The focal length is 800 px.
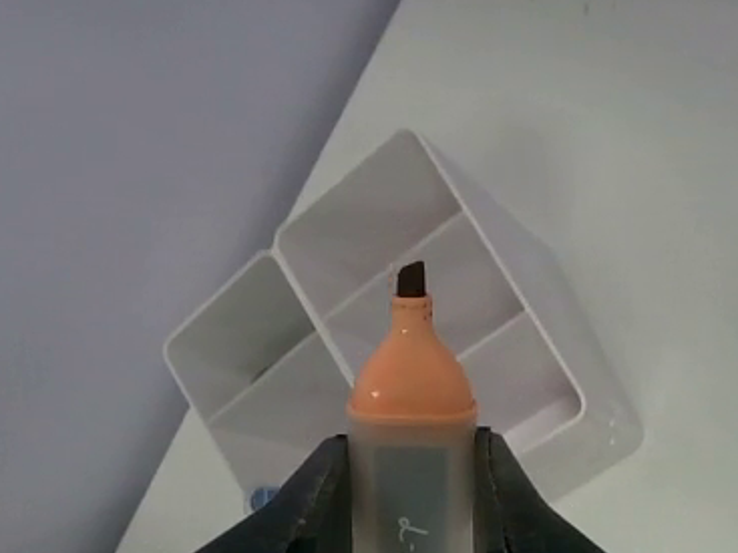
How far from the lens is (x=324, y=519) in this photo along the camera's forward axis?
0.337 feet

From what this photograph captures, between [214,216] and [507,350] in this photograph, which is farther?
[214,216]

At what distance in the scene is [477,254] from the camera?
0.385 m

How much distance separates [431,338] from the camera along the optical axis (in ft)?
0.466

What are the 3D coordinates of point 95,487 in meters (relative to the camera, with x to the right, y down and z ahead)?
(-0.225, 0.175, 0.665)

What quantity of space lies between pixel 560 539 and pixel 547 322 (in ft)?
0.893

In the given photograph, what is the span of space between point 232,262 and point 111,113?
0.151 metres

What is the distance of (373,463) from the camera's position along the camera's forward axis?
5.43 inches

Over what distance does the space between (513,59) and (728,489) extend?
32.1 centimetres

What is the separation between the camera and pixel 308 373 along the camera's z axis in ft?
1.382

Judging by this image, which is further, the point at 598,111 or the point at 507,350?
the point at 598,111

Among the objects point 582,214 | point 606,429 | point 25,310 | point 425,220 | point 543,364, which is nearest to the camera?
point 606,429

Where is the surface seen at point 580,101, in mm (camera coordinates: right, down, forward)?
(130, -107, 490)

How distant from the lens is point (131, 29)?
0.566 meters

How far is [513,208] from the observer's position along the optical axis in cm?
49.5

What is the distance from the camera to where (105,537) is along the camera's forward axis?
685mm

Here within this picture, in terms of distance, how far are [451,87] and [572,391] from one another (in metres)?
0.257

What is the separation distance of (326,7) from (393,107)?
0.102m

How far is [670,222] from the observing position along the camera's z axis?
16.44 inches

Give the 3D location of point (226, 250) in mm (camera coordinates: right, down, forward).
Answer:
(-114, -20, 662)

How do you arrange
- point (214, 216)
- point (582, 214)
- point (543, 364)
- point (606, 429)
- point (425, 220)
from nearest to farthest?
1. point (606, 429)
2. point (543, 364)
3. point (425, 220)
4. point (582, 214)
5. point (214, 216)

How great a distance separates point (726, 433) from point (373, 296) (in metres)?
0.182

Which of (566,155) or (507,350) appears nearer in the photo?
(507,350)
